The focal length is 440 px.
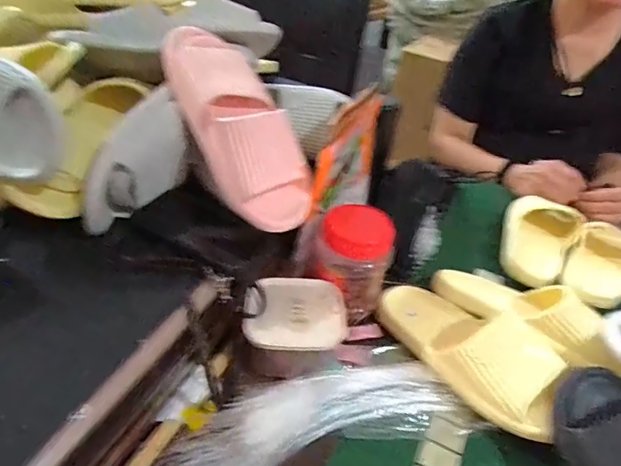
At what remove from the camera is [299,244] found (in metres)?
0.586

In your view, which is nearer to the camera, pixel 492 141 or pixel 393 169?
pixel 393 169

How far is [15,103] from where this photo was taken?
0.451 meters

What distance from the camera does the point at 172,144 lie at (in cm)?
54.6

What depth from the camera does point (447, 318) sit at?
573 millimetres

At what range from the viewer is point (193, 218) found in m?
0.625

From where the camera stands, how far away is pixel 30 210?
1.550 feet

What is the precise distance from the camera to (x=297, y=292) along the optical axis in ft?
1.752

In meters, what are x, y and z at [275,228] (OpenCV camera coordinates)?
(-0.040, -0.005, 0.502)

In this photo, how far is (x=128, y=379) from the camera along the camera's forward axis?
15.49 inches

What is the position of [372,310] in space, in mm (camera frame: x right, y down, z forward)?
(83, 104, 597)

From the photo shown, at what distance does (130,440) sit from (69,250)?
0.211 m

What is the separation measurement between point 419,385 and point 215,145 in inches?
14.10

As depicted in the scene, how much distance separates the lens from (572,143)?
972 mm

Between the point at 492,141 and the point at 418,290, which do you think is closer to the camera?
the point at 418,290

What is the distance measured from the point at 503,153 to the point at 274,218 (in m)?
0.718

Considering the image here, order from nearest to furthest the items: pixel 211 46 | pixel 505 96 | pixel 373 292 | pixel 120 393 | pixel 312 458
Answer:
pixel 120 393, pixel 312 458, pixel 211 46, pixel 373 292, pixel 505 96

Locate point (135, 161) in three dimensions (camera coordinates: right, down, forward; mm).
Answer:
(-196, -80, 497)

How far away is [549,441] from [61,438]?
1.450 feet

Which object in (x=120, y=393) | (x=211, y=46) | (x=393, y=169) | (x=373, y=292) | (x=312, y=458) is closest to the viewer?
(x=120, y=393)

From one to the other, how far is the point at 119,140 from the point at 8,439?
0.406m

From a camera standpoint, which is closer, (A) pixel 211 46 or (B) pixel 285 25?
(A) pixel 211 46

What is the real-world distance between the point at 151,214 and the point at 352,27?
0.850m
